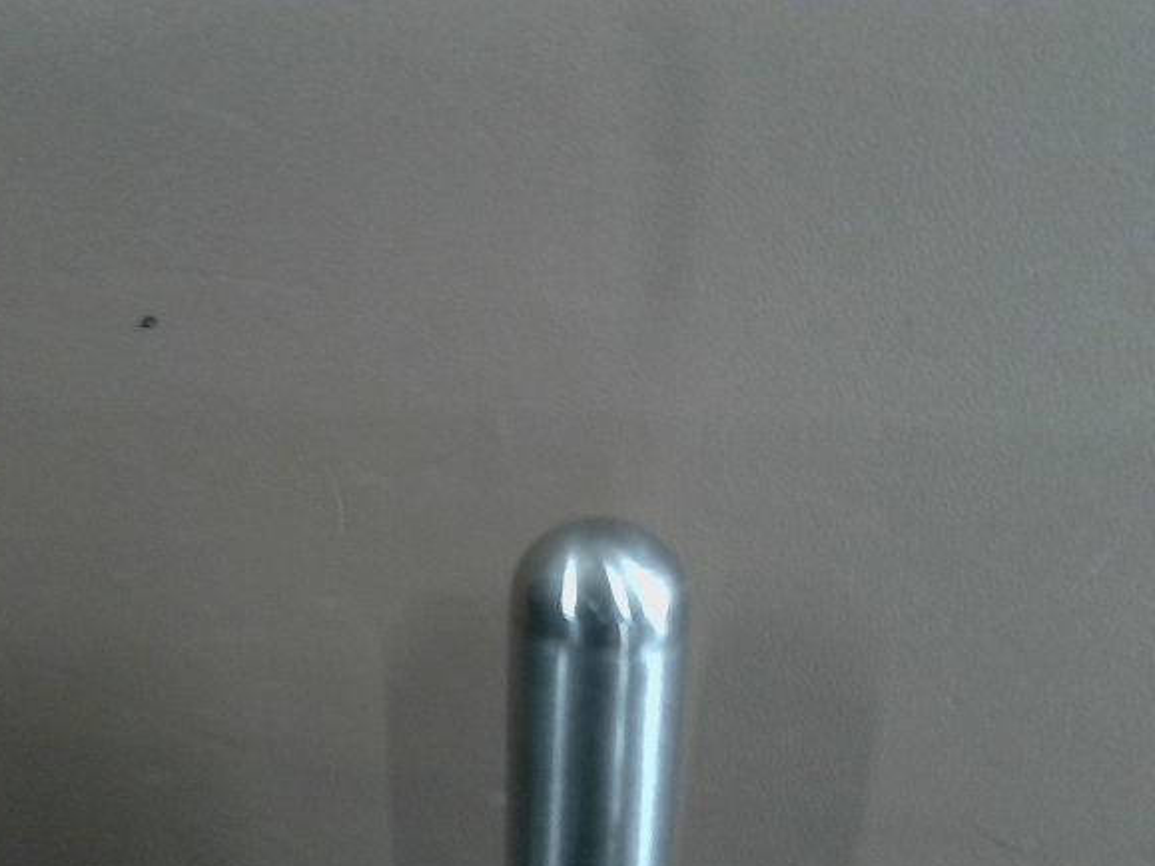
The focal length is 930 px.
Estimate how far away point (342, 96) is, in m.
0.158
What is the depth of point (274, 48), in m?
0.158
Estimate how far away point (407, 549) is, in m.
0.177
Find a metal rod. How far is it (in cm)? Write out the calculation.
Position in the image: (599, 587)
Edge pixels: (511, 736), (676, 739)
Size in pixels = √((676 − 511)² + (739 − 736)²) = 165 px
Physical size ≈ 3.2 cm
Depth = focal length × physical size ÷ size in pixels = 930 × 3.2 ÷ 165 = 18.0 cm
